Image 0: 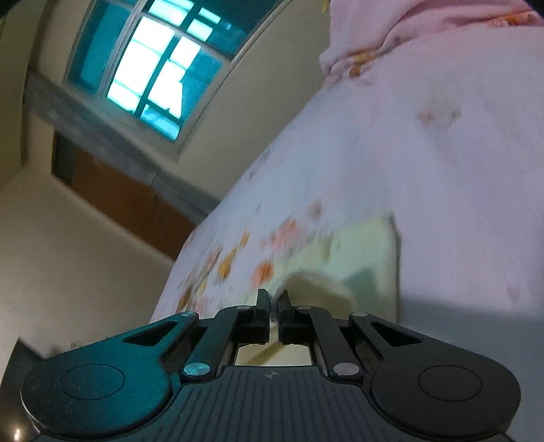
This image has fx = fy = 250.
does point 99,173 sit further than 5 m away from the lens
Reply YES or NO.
NO
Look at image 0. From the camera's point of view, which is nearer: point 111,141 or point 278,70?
Pretty sure it's point 278,70.
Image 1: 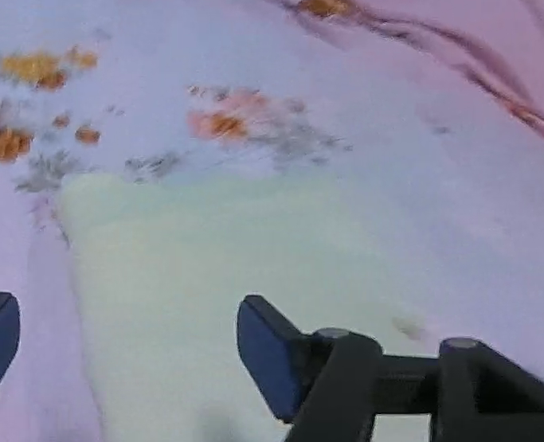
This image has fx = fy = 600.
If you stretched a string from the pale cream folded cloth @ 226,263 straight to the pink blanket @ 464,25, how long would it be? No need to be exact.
It's about 0.6 m.
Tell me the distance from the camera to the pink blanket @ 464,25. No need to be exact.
Estimated at 0.8 m.
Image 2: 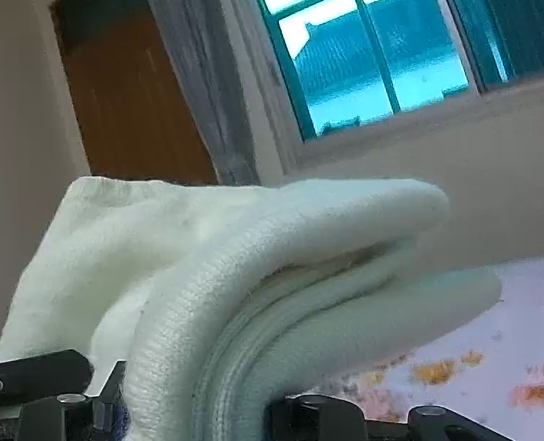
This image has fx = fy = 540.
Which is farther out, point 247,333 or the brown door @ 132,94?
Looks like the brown door @ 132,94.
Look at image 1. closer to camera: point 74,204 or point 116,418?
Closer: point 116,418
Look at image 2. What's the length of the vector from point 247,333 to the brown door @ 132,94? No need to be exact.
I get 2.8 m.
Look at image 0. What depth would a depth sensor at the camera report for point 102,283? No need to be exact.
About 2.2 m.
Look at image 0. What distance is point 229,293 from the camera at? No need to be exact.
It's 0.5 m away.
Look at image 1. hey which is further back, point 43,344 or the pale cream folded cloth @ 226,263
My answer is the pale cream folded cloth @ 226,263.
